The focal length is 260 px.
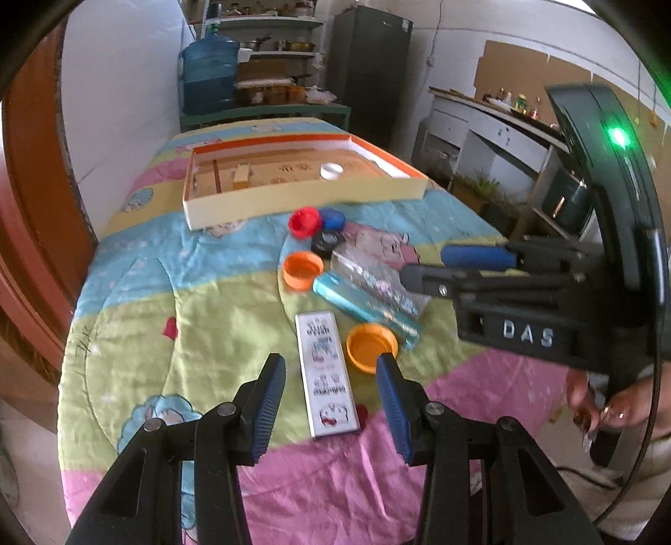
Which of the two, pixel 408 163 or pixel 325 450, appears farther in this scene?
pixel 408 163

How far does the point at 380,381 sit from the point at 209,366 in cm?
9.9

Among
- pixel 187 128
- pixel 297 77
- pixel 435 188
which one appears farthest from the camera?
pixel 297 77

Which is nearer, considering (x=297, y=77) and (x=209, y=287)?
(x=209, y=287)

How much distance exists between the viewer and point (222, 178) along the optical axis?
0.299 meters

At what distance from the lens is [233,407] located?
0.076 m

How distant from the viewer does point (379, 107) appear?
1.845 meters

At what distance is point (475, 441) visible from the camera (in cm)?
6.3

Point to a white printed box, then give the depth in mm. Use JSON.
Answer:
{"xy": [327, 369], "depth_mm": 136}

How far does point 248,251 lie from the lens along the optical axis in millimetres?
210

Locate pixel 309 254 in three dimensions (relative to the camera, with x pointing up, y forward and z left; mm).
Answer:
(30, 199, 18)

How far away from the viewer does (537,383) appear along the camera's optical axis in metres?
0.146

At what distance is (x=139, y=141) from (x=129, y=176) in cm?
11.9

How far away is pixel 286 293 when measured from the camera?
184mm

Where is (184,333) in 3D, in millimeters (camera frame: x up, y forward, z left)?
(-27, 149, 98)

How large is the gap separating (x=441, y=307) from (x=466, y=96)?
143.7 cm

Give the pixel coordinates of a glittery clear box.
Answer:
[377,283]

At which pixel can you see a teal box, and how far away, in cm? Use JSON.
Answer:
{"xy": [365, 308], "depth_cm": 17.0}

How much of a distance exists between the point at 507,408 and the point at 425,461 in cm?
11.9

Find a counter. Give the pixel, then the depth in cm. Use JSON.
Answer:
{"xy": [495, 130], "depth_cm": 90.1}

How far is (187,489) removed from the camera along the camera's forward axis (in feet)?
0.280
